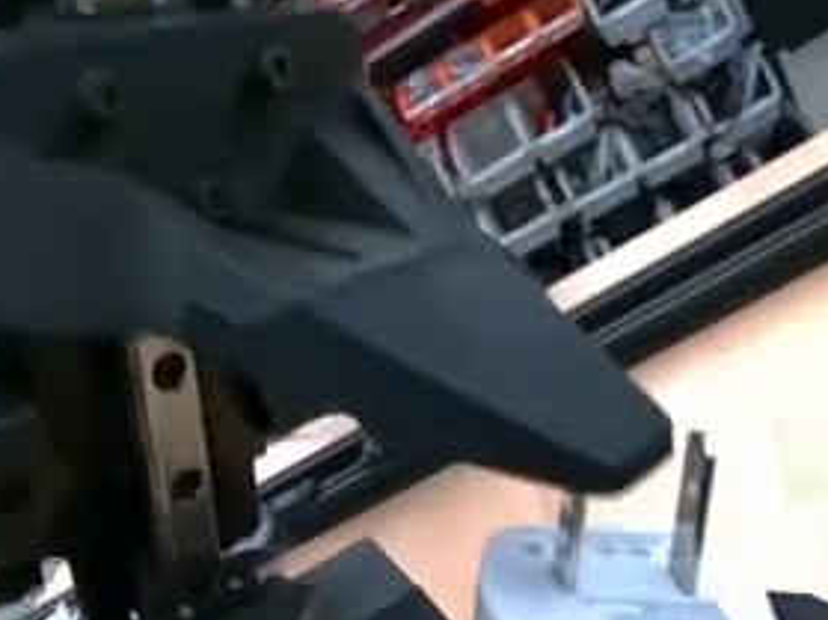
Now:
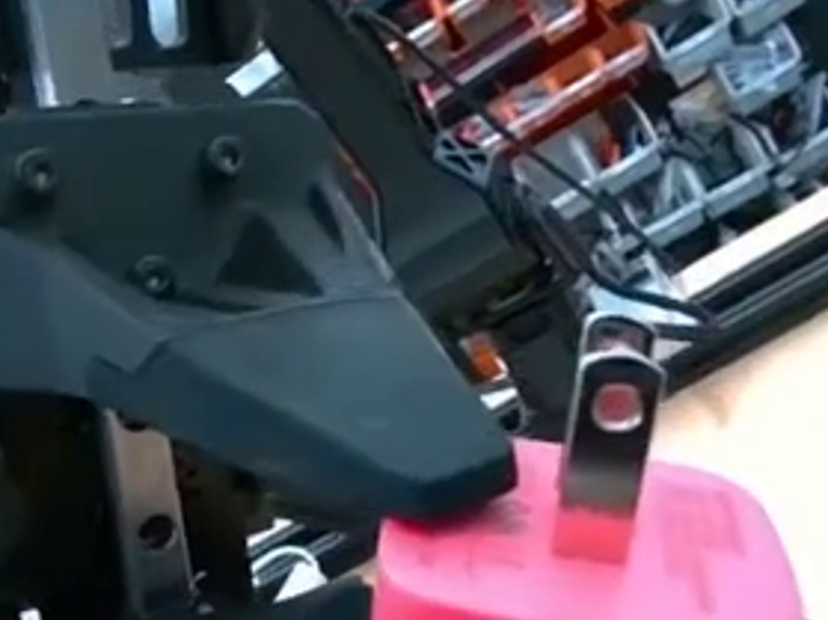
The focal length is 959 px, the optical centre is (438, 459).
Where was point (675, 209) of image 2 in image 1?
[609, 179]
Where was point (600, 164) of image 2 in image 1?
[535, 132]
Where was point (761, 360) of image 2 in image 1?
hidden
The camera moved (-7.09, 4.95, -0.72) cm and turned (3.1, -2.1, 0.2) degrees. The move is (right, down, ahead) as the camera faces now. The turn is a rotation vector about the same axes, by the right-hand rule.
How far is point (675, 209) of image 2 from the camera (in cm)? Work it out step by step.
In image 1: (609, 179)
Lens distortion: small
With the camera's turn undone = (609, 179) rotated by (-3.1, 2.1, -0.2) degrees = (642, 232)
Shift in x = 642 - 675 = -33 px
Pixels from centre = 642 - 438 = 204 px
Depth = (focal length × move right - pixels from centre × move ahead) / shift = (959 × (-7.09) - 204 × (-0.72)) / (-33) = (-6799.31 - (-146.88)) / (-33) = -6652.43 / (-33) = 201.6 cm
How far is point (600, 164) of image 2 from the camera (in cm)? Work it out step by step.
In image 1: (535, 132)
Lens distortion: small
With the camera's turn undone = (535, 132) rotated by (-3.1, 2.1, -0.2) degrees = (568, 187)
Shift in x = 568 - 600 = -32 px
Pixels from centre = 568 - 438 = 130 px
Depth = (focal length × move right - pixels from centre × move ahead) / shift = (959 × (-7.09) - 130 × (-0.72)) / (-32) = (-6799.31 - (-93.6)) / (-32) = -6705.71 / (-32) = 209.6 cm
